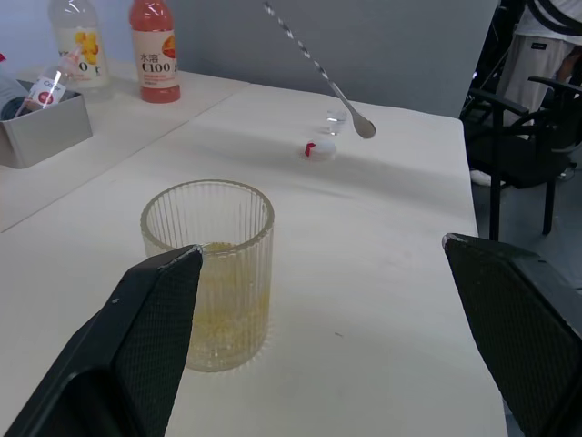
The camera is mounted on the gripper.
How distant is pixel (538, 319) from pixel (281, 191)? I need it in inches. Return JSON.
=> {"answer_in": 12.8}
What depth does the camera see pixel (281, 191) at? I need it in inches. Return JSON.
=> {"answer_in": 15.0}
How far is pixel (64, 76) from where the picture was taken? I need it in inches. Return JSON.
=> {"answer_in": 16.3}
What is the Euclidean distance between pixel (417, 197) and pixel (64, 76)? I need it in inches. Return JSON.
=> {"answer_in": 17.0}
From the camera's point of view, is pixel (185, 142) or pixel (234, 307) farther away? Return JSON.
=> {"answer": "pixel (185, 142)"}
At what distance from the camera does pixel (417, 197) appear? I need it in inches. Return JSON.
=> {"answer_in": 15.4}
